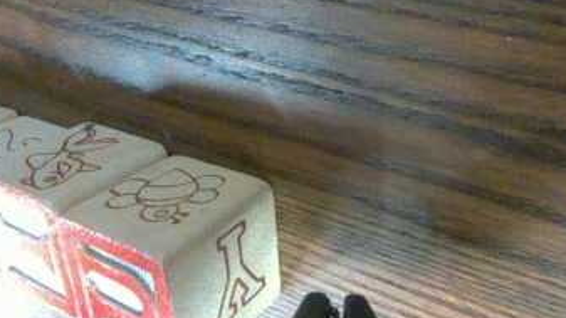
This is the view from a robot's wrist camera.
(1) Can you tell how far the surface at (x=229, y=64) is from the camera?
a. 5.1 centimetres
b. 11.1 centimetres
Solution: b
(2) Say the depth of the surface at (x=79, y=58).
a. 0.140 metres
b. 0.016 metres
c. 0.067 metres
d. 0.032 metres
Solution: a
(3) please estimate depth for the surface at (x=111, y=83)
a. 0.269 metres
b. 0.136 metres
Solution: b
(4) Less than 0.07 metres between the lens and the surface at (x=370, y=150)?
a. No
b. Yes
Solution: a
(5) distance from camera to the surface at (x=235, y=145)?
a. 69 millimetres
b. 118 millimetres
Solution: b
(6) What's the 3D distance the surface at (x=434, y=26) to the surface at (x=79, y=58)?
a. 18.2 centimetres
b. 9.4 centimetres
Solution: b
